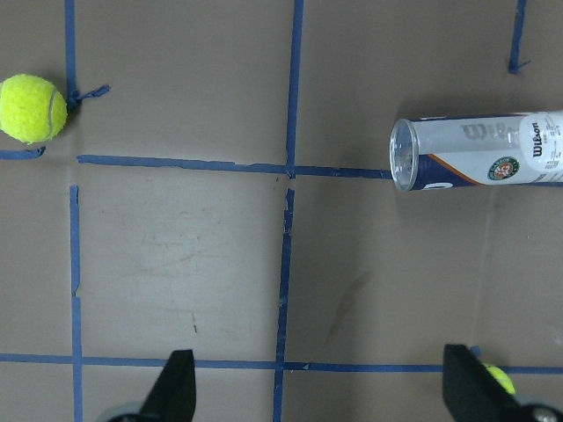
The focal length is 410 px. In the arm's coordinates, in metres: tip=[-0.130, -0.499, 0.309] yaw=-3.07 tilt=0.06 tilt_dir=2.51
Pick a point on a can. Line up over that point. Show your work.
Can: at (436, 153)
Where the gripper would land: (282, 223)
Offset right in the image ≈ 0.147 m
Offset up in the image ≈ 0.079 m
Image right, in the arm's axes = (cos(yaw), sin(yaw)) = (cos(-3.07), sin(-3.07)) = (-0.997, -0.072)
Image up, in the arm's axes = (-sin(yaw), cos(yaw)) = (0.072, -0.997)
Move = offset right · image right + offset up · image up = 0.147 · (-0.997, -0.072) + 0.079 · (0.072, -0.997) = (-0.141, -0.089) m
Target = tip + move = (-0.130, -0.499) + (-0.141, -0.089) = (-0.271, -0.588) m
Distance to move = √((-0.141)² + (-0.089)²) = 0.167 m
Lined up before moving (within 0.02 m)? 0.167 ≥ 0.02, so no
